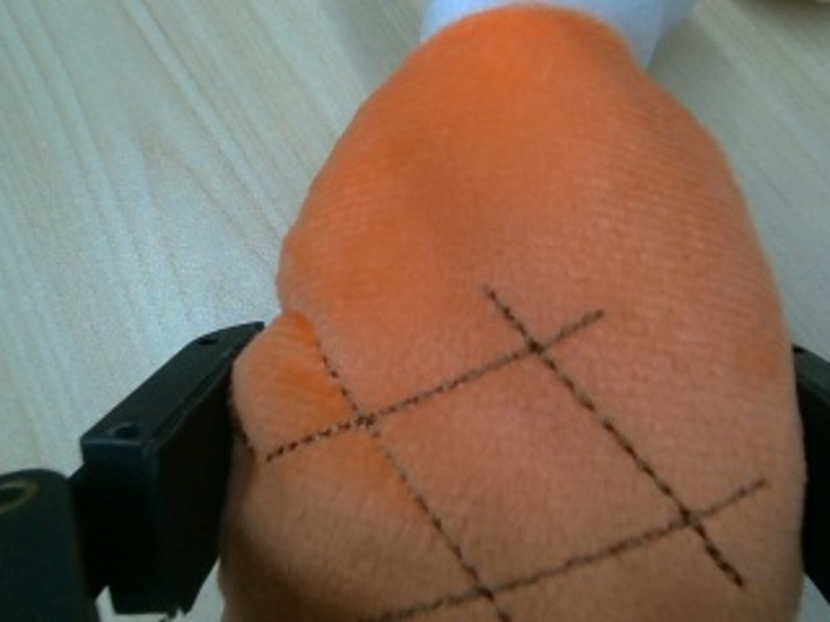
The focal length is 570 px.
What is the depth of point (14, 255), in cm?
12.5
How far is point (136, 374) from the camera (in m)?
0.117
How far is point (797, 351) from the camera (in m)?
0.083
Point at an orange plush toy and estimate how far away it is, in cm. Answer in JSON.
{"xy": [520, 338], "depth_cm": 5.9}
